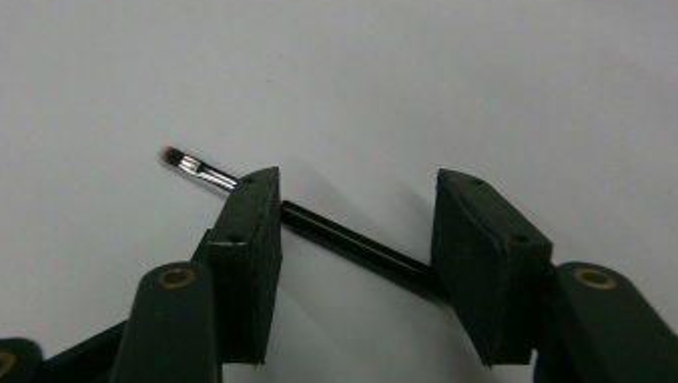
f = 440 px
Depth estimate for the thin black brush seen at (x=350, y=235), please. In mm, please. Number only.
109
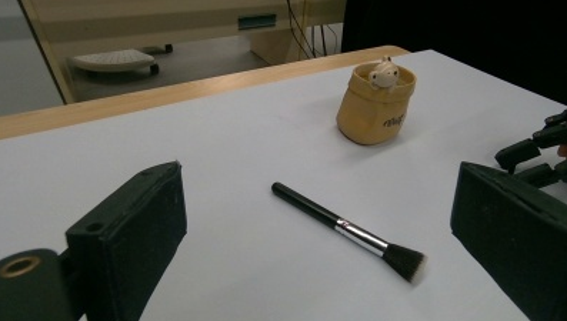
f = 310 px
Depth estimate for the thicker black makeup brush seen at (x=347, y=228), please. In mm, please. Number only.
267
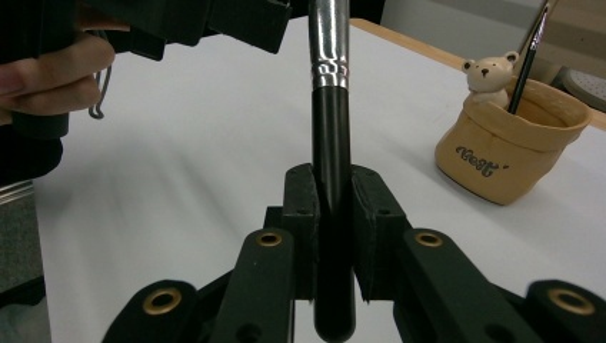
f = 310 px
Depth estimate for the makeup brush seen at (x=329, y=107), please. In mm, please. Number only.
82
